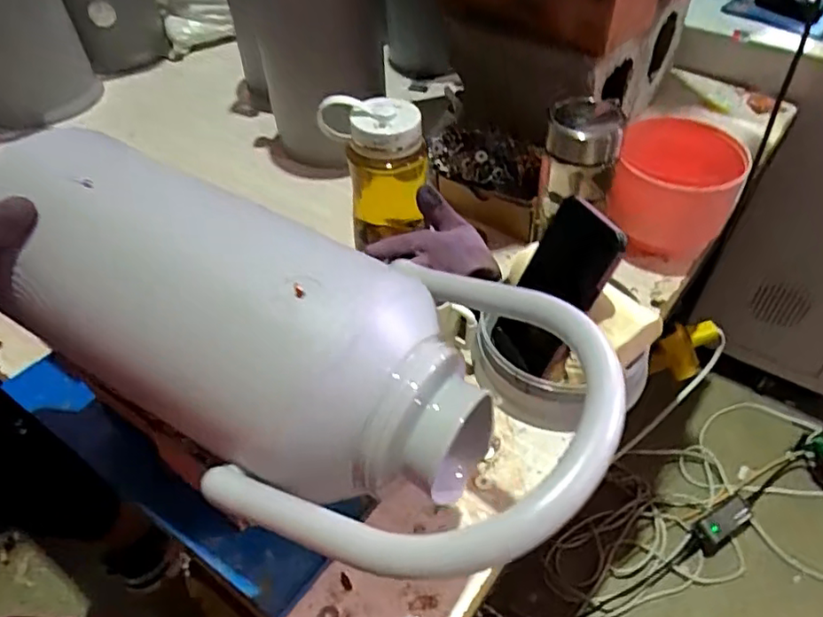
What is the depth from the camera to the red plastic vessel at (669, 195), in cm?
67.5
